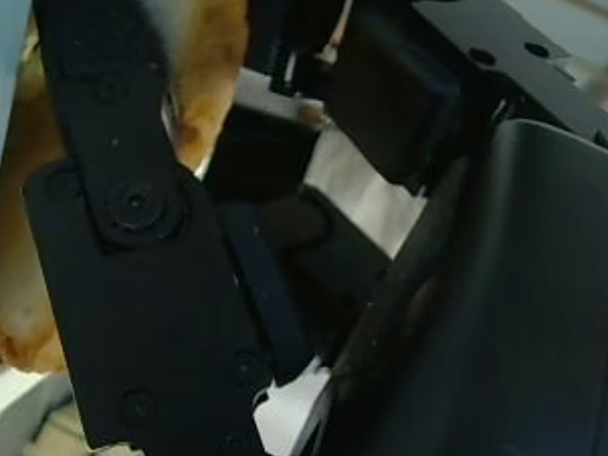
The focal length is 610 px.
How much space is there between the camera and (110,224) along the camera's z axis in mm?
76

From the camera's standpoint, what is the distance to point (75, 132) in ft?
0.266

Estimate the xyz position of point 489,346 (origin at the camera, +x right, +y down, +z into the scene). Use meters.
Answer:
(0.018, 0.011, 0.058)

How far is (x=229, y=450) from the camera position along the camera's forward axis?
69 mm

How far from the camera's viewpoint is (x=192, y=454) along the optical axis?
6.8 cm

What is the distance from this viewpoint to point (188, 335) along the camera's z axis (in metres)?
0.073

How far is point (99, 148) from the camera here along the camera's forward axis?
80 millimetres

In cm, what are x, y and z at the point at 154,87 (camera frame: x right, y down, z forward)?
(-2.1, -1.9, 8.5)

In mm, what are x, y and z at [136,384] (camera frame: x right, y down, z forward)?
(-20, 18, 71)

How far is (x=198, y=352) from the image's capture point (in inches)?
2.85

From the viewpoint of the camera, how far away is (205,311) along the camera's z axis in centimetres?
7.4

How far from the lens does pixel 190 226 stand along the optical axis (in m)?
0.078
